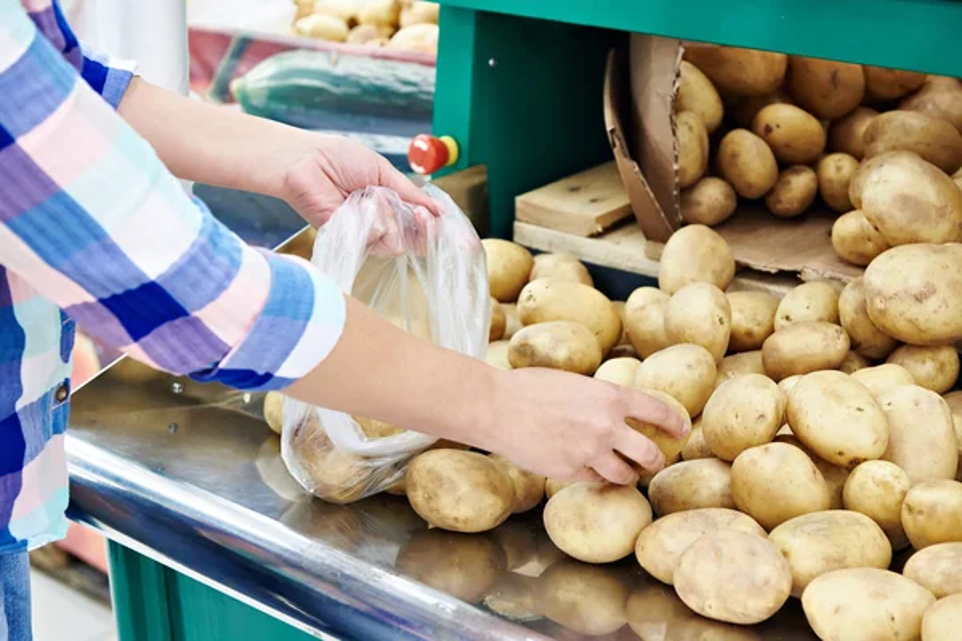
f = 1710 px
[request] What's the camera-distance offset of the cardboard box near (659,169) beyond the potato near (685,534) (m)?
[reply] 0.41
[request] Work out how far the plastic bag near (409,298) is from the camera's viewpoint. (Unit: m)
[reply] 1.44
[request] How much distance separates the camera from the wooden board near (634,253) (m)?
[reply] 1.75
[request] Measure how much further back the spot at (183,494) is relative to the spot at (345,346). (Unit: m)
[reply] 0.29
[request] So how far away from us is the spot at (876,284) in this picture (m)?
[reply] 1.47
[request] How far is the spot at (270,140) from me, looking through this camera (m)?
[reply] 1.41
